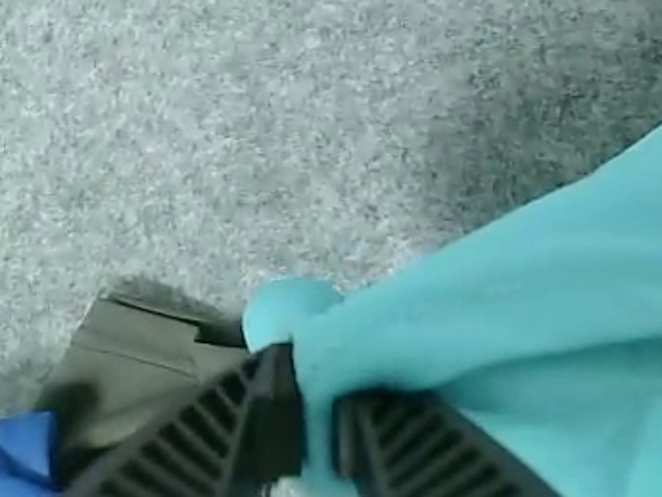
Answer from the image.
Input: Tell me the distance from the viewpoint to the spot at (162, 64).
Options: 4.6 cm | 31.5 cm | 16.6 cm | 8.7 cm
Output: 31.5 cm
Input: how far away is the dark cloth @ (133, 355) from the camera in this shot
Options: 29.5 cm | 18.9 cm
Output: 29.5 cm
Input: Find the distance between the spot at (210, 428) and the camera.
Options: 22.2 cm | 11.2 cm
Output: 11.2 cm
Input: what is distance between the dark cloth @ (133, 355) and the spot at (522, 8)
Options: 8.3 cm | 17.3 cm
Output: 17.3 cm
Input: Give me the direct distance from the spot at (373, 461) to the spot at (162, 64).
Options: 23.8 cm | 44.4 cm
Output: 23.8 cm
